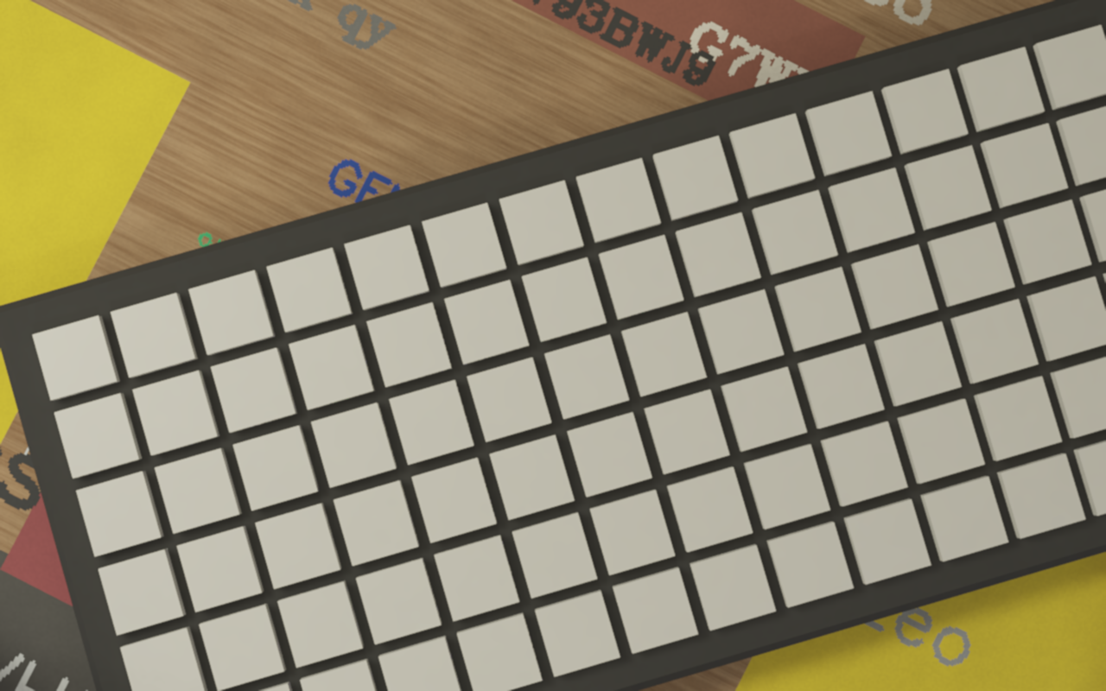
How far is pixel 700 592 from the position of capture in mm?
395

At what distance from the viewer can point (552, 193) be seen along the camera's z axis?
1.307 ft

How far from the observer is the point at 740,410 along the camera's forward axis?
0.397 meters

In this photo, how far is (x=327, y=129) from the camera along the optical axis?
0.416 meters

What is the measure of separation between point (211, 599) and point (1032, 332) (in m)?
0.204

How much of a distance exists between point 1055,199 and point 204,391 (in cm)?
20.7

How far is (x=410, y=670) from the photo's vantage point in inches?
15.49

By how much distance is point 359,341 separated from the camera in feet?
1.307

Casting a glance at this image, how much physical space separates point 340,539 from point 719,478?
0.296 ft

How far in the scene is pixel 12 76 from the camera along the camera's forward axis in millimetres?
415

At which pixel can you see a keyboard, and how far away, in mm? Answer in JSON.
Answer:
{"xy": [603, 391], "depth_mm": 397}

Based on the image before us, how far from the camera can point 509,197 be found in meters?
0.398

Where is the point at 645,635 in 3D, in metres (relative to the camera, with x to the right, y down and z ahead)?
(0.021, 0.068, 0.394)

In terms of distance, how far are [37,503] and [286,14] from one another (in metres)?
0.134

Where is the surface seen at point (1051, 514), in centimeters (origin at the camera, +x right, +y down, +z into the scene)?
(11.7, 4.0, 39.7)
